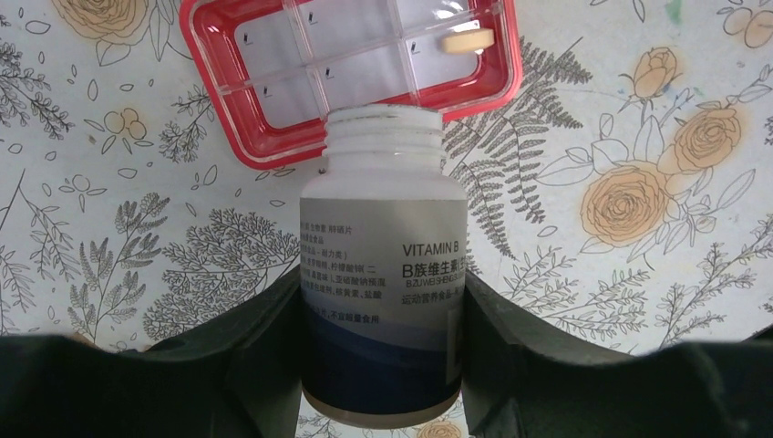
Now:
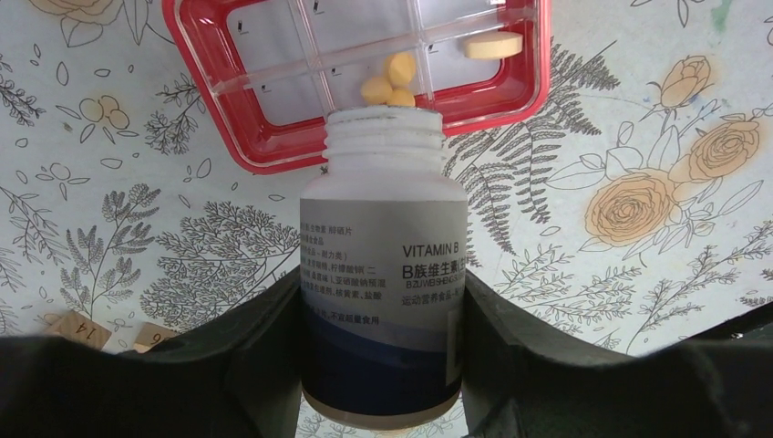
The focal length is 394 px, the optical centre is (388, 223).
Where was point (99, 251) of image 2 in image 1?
[109, 265]
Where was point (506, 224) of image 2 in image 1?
[502, 224]
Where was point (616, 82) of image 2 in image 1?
[589, 76]
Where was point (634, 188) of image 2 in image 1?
[625, 182]
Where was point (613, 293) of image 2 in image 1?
[624, 301]
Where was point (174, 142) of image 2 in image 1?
[184, 150]
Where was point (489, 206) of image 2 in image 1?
[482, 206]
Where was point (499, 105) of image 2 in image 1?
[478, 95]
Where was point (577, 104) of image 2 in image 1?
[555, 98]
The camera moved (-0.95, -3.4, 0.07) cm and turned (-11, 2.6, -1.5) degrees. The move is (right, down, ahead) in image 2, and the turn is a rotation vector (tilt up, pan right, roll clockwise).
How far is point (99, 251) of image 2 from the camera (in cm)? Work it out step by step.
In image 1: (109, 265)
Lens distortion: small
Corrected for the turn = (109, 265) rotated by (11, -2.6, 1.5) degrees = (81, 181)
Shift in y = 181 − 251 = -70 px
Pixels from centre = 181 − 223 = -42 px
Depth = (focal length × move down − pixels from centre × move ahead) ÷ shift = (394 × (-3.4) − (-42) × 0.07) ÷ (-70) = (-1339.6 − (-2.94)) ÷ (-70) = -1336.66 ÷ (-70) = 19.1 cm
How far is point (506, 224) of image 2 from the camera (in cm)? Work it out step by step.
In image 1: (502, 224)
Lens distortion: small
Corrected for the turn = (502, 224) rotated by (11, -2.6, 1.5) degrees = (486, 151)
Shift in y = 151 − 224 = -73 px
Pixels from centre = 151 − 223 = -72 px
Depth = (focal length × move down − pixels from centre × move ahead) ÷ shift = (394 × (-3.4) − (-72) × 0.07) ÷ (-73) = (-1339.6 − (-5.04)) ÷ (-73) = -1334.56 ÷ (-73) = 18.3 cm
